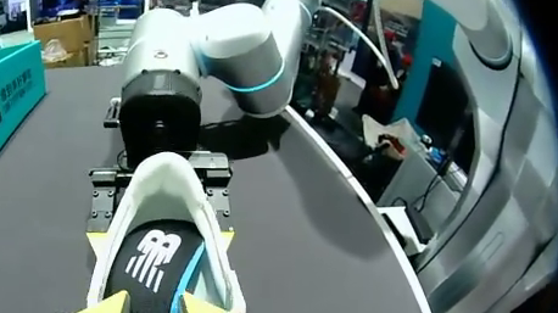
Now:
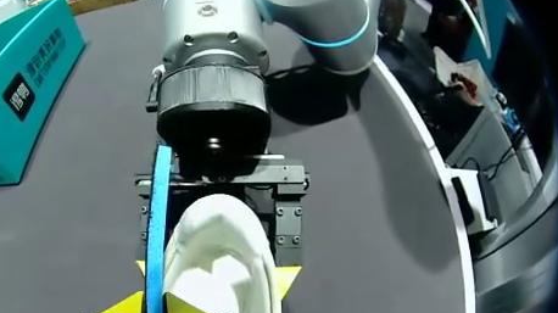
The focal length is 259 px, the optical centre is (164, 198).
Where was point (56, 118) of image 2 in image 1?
[15, 144]
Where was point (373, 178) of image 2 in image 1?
[293, 194]
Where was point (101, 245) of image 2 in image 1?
[49, 240]
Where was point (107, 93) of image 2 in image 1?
[63, 130]
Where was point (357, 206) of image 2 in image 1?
[280, 213]
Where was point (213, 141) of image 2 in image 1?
[159, 123]
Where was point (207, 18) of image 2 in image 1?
[160, 60]
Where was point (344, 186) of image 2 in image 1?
[266, 200]
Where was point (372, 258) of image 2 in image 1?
[301, 250]
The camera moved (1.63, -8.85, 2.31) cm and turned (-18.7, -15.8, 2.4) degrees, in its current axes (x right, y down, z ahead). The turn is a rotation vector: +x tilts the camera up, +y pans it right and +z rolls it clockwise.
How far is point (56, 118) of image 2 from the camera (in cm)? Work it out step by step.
Match in image 1: (15, 144)
Lens distortion: too large to triangulate
Estimated depth ≈ 37.2 cm
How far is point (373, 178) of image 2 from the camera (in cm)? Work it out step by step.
Match in image 1: (293, 194)
Lens distortion: too large to triangulate
Estimated depth ≈ 23.0 cm
